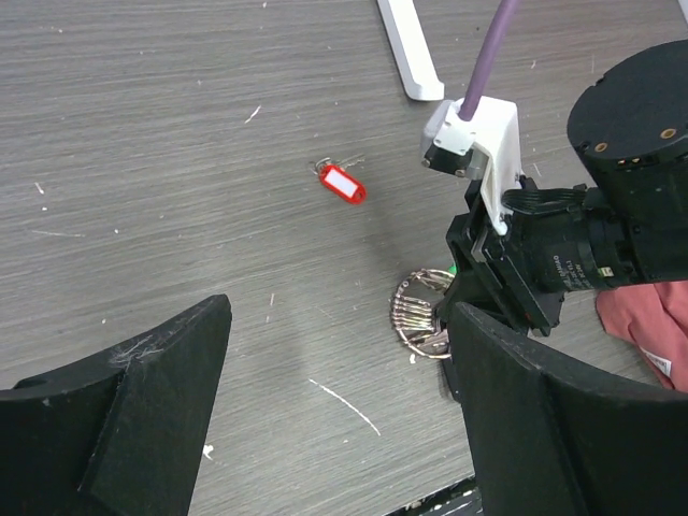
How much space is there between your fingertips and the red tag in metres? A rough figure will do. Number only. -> 0.26
